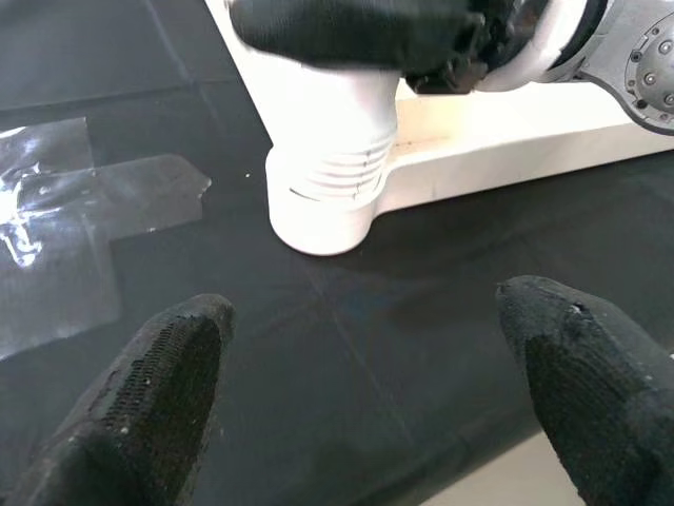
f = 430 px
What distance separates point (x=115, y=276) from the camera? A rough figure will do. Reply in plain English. Its depth is about 211 mm.
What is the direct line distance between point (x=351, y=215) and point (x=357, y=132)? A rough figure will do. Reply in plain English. That's roughly 51 mm.
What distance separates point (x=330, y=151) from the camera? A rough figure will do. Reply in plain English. Looks like 174 mm.
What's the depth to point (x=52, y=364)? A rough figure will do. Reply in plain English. The depth is 185 mm.
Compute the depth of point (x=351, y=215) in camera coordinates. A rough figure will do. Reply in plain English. 211 mm from the camera.
